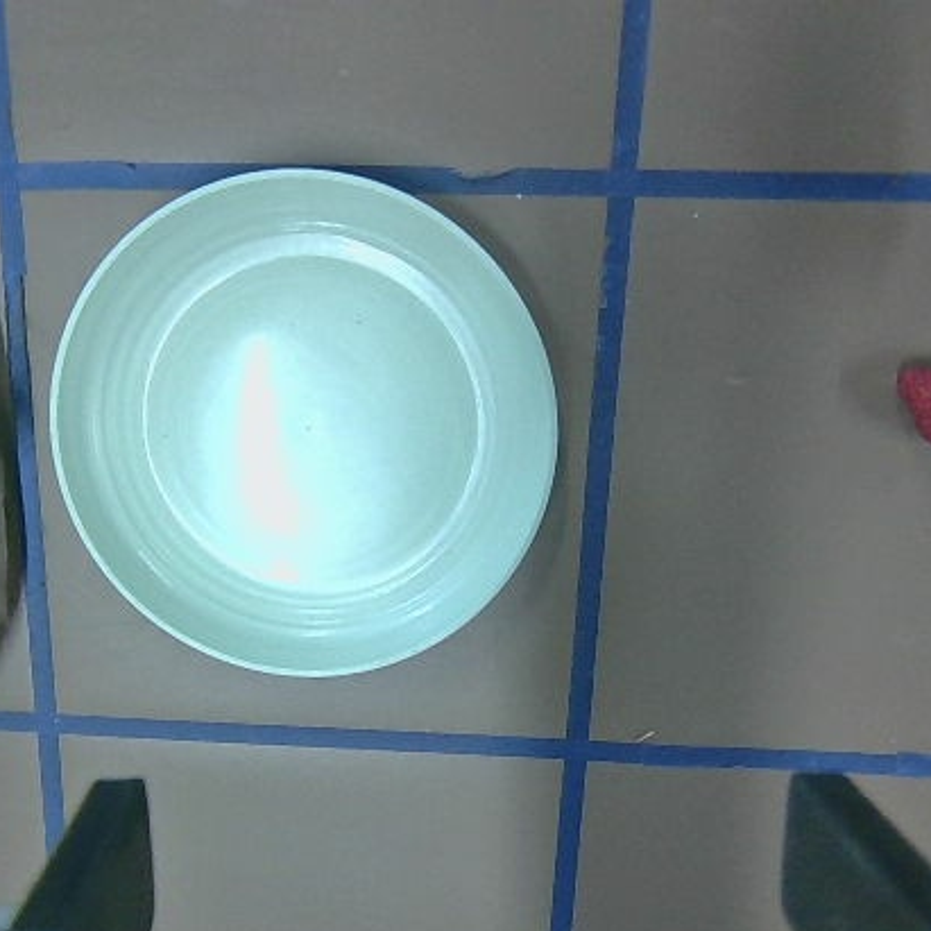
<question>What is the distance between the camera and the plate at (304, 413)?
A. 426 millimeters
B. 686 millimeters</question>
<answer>A</answer>
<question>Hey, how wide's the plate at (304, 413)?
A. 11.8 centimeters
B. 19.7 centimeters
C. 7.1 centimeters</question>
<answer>B</answer>
